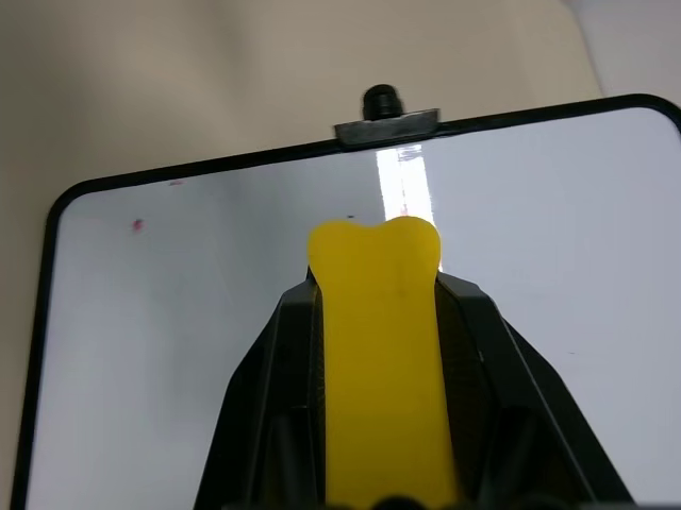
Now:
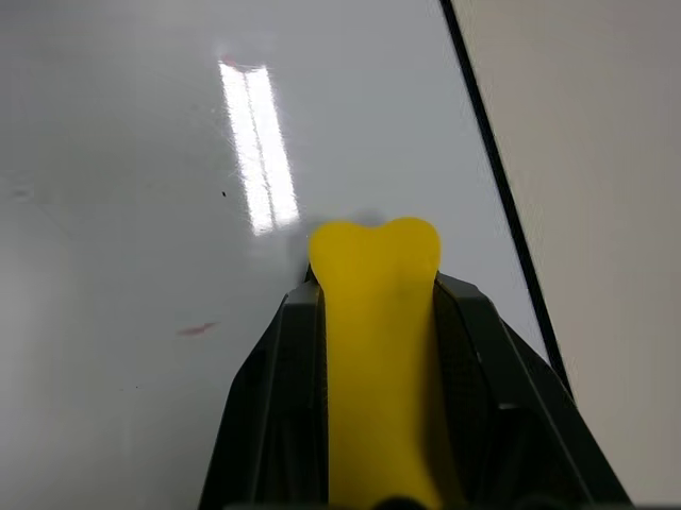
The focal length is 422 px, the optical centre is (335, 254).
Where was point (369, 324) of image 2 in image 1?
moved
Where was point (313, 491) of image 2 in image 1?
on the gripper
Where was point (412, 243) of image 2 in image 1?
moved
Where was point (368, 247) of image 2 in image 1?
moved
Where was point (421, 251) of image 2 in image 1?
moved
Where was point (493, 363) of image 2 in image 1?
on the gripper
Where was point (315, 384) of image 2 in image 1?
on the gripper
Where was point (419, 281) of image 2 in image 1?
moved
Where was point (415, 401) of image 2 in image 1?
moved
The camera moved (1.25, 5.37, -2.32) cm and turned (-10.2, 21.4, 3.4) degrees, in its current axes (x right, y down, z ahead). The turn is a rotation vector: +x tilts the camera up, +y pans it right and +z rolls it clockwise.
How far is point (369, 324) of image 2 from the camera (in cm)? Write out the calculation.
Same point in image 1: it moved, so can't triangulate
Depth by eye ~ 8.9 cm
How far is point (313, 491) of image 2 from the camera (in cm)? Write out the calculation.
Same point in image 1: it moves with the camera, so can't triangulate
Depth by eye ~ 6.4 cm
